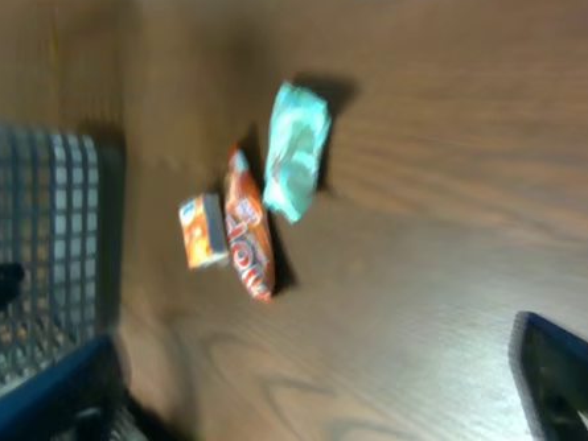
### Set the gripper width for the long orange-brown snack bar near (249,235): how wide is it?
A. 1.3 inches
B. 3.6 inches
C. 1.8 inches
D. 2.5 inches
C. 1.8 inches

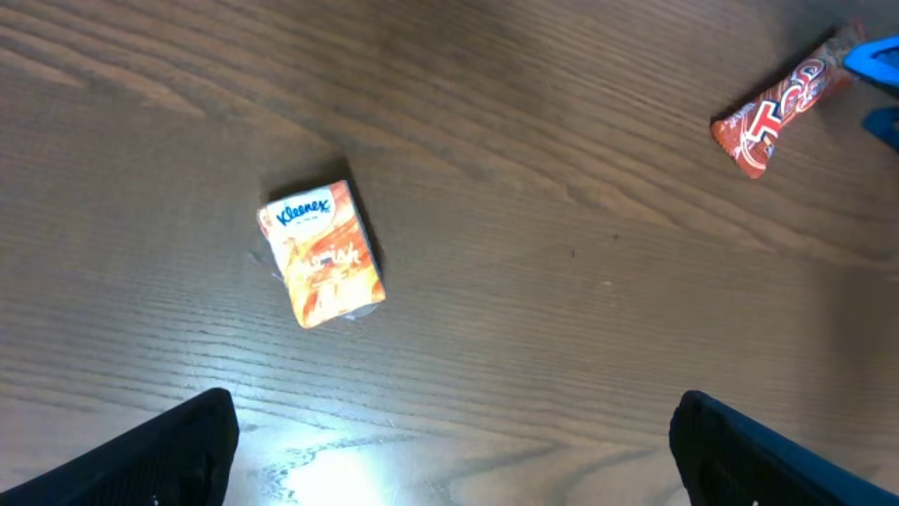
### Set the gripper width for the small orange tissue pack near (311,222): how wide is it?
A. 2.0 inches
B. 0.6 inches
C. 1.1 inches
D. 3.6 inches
A. 2.0 inches

